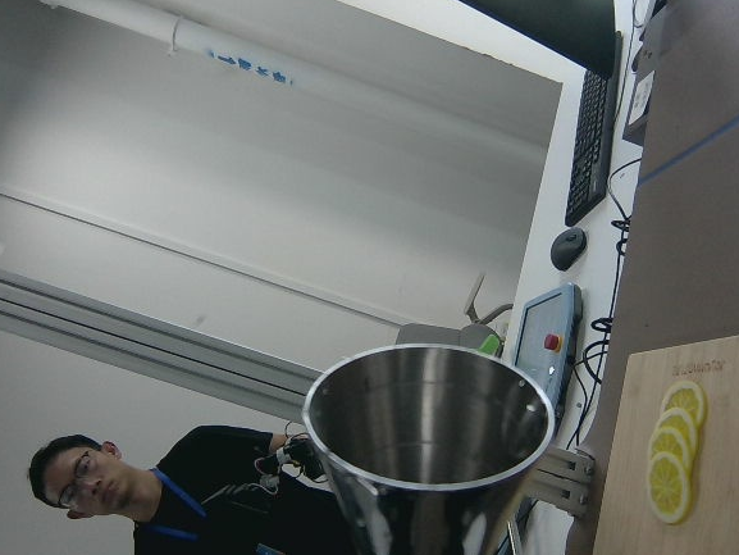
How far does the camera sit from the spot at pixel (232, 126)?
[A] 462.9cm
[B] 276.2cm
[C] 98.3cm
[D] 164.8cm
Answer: B
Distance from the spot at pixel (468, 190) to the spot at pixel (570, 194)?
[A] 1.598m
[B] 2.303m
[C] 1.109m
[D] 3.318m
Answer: A
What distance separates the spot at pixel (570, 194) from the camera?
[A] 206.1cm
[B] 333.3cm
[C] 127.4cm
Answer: C
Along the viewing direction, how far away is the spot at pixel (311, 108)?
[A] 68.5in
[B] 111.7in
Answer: B
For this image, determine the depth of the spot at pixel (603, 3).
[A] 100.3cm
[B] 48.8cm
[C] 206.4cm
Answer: A
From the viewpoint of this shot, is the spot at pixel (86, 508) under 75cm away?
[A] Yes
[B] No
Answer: B
